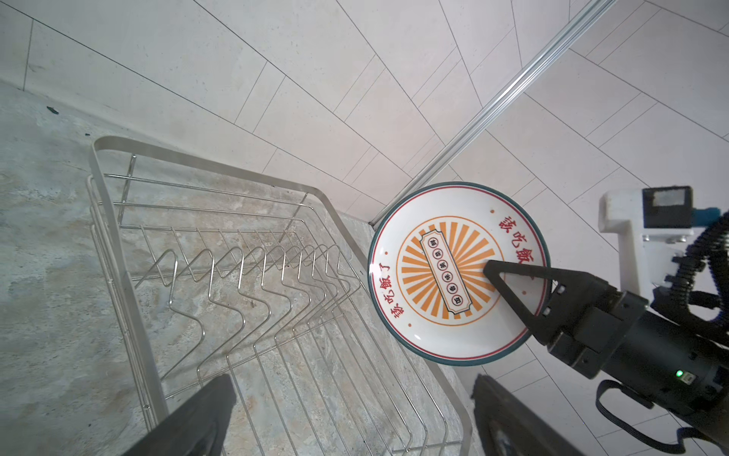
Operator: Is a rightward move of the dish rack at (231, 257) required to bring it in line with the stationary gripper? True or false?
Robot: true
Operator: In the frame, is the plate at (456, 225) left or right of the gripper jaws?
Robot: right
Operator: If the camera-carrying gripper advances 12 cm, do the fingertips travel past the point even with the plate at (456, 225)? True or false?
Robot: false
